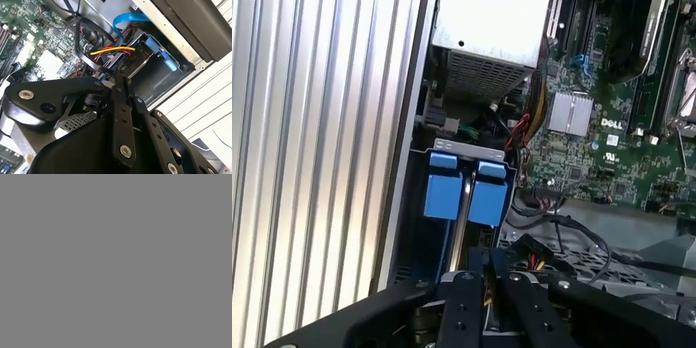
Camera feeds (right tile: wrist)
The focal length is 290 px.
1. Which sits in front relative to the camera, the disk at x=448, y=195 or the surface at x=535, y=296?
That would be the surface at x=535, y=296.
2. Which sits in front relative to the camera, the surface at x=334, y=332 or the surface at x=302, y=174?
That would be the surface at x=334, y=332.
3. Which sits in front relative to the camera, the surface at x=652, y=40 or the surface at x=479, y=276?
That would be the surface at x=479, y=276.
